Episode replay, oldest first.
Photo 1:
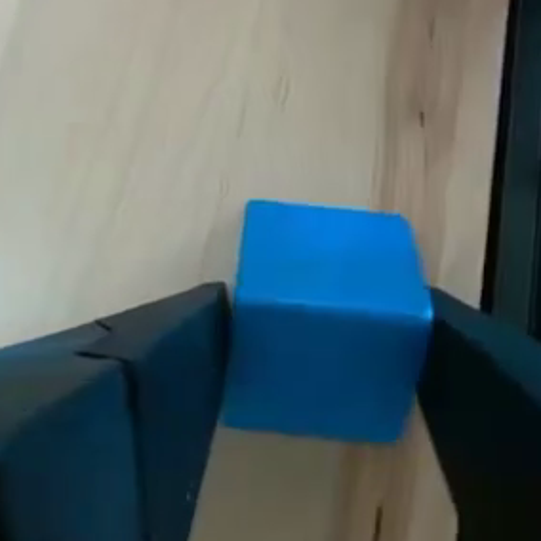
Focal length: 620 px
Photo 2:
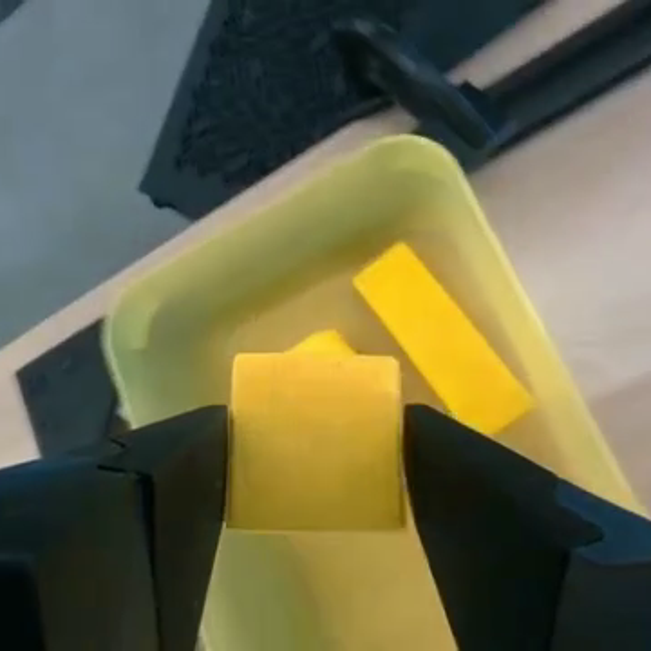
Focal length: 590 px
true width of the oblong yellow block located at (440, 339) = 2.5 centimeters
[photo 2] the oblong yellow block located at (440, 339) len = 7.5 centimeters
